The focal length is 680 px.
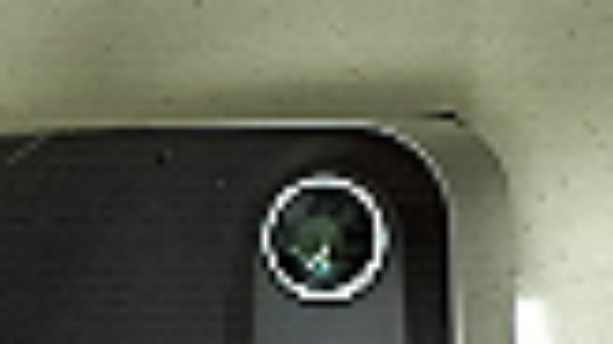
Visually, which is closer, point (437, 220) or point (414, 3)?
point (437, 220)

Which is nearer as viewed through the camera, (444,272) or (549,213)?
(444,272)

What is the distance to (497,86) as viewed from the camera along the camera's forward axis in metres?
0.542

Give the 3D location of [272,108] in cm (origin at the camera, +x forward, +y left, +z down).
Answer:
(60.4, 2.9, -5.6)

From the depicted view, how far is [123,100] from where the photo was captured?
2.144 ft

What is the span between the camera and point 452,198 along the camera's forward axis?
0.271 metres

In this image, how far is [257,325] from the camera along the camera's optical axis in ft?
0.950

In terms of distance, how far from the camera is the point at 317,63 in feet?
1.953

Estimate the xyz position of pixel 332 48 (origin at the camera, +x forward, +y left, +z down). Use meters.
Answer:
(0.592, -0.023, -0.107)

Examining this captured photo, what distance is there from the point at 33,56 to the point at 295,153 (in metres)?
0.490

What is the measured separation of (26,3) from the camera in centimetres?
69.8

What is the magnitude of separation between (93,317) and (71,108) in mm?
401

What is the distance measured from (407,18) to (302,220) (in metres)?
0.339

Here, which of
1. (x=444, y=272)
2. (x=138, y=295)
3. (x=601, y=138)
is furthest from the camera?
(x=601, y=138)

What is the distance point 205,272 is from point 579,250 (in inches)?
12.78

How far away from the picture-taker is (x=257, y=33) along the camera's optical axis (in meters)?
0.617

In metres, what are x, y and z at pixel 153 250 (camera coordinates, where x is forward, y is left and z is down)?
(0.311, 0.070, 0.036)

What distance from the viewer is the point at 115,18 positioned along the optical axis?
2.181 ft

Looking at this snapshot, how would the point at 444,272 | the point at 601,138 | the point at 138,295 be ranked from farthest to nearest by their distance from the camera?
the point at 601,138 > the point at 138,295 > the point at 444,272

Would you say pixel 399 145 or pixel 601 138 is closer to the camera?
pixel 399 145

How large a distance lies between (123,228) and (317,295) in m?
0.101

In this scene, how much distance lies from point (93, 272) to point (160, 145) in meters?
0.067

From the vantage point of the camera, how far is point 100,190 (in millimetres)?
325
